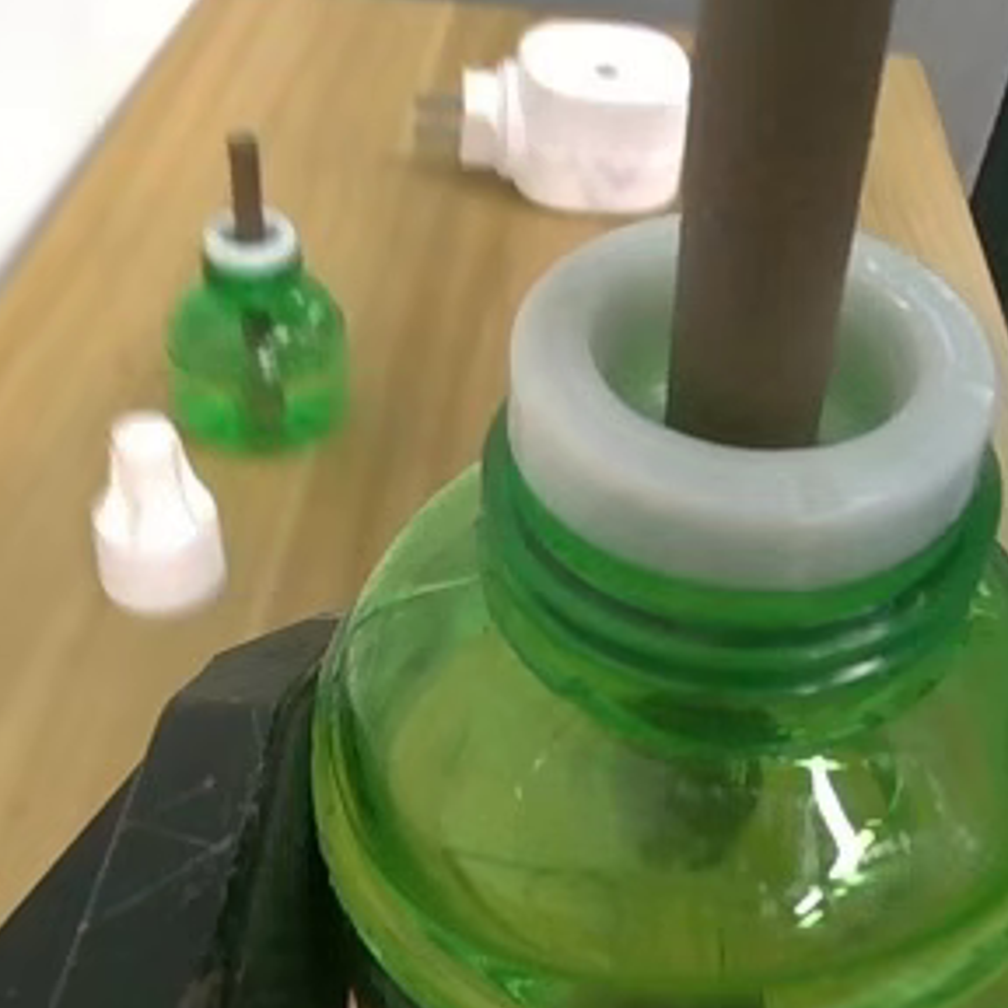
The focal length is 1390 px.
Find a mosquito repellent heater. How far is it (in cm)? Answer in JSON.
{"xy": [572, 113], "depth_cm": 41.4}
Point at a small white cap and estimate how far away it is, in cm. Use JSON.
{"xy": [159, 519], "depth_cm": 28.3}
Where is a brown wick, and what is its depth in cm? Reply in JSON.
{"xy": [799, 47], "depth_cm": 5.5}
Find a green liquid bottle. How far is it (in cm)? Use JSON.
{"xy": [701, 855], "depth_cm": 6.5}
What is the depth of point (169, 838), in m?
0.067
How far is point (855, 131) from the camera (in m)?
0.057
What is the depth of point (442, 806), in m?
0.067
